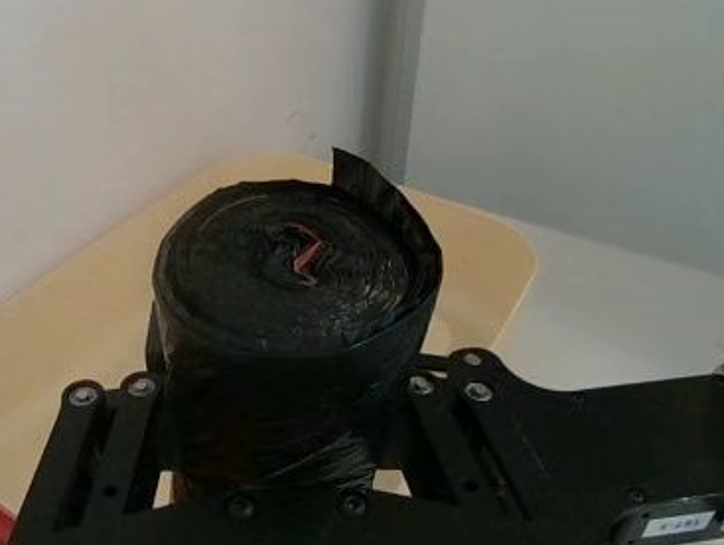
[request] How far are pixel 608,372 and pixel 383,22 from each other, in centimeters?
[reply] 52.4 centimeters
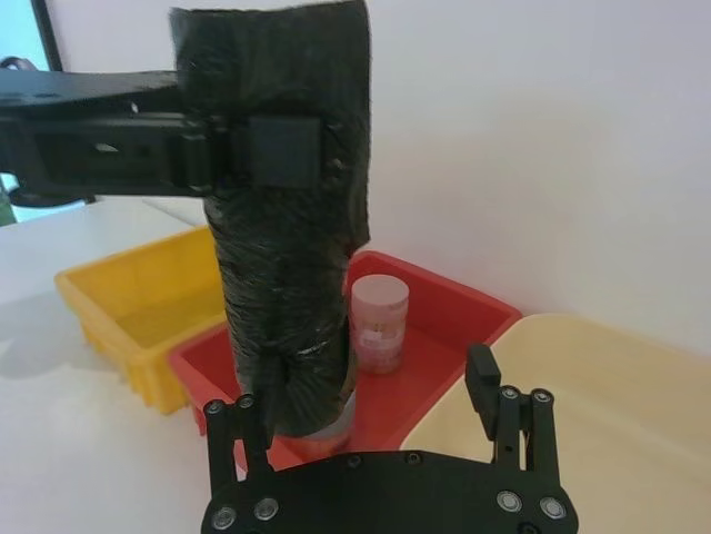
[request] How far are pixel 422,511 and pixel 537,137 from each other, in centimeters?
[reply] 31.8 centimeters
